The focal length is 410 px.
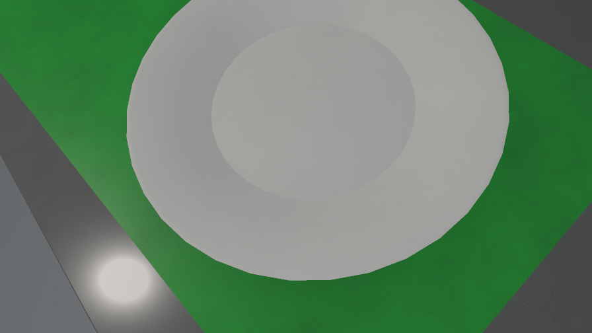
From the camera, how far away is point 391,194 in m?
0.235

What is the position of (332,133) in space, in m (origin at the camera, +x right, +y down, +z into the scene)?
(0.023, -0.021, 0.260)

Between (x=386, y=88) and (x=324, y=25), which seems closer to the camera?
(x=386, y=88)

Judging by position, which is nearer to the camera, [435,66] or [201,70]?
[435,66]

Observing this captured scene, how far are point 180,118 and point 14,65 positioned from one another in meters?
0.156

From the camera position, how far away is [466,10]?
266 millimetres

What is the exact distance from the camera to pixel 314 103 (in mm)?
271

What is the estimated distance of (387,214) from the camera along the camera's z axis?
22.7 centimetres

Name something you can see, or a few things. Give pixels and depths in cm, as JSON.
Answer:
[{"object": "plate", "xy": [316, 129], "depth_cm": 26.2}]

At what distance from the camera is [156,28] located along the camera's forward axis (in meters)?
0.317

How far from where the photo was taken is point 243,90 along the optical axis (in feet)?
0.920

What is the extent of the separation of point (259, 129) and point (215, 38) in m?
0.079

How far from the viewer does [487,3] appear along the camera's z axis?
684mm

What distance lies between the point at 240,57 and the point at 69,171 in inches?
18.63

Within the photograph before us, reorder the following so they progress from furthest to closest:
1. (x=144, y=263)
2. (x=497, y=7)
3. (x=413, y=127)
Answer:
(x=497, y=7) → (x=144, y=263) → (x=413, y=127)

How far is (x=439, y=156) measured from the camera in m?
0.239

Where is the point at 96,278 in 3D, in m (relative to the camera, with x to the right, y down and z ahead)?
(-0.272, 0.153, 0.565)

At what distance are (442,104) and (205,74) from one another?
0.516 ft
